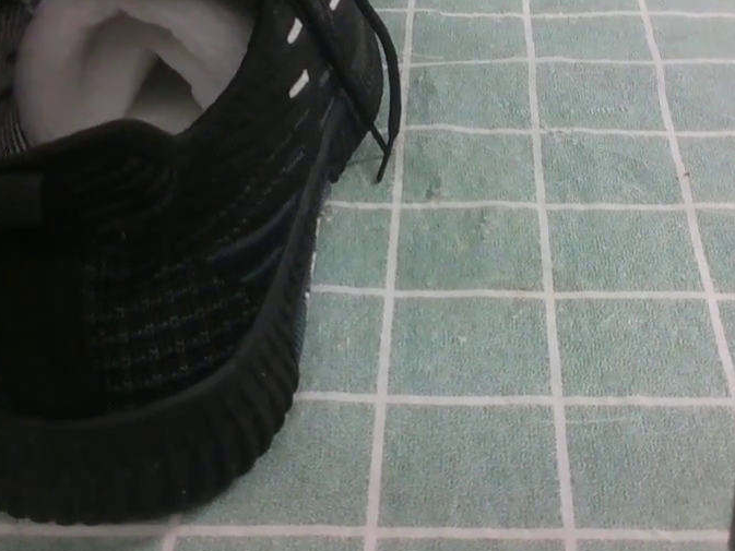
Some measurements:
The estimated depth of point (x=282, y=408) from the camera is 26 cm.
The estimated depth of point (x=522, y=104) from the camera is 36 cm.
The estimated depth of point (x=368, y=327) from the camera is 29 cm.
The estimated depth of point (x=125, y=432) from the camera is 23 cm.
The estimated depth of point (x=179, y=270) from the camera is 22 cm.
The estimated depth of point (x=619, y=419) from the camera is 26 cm.
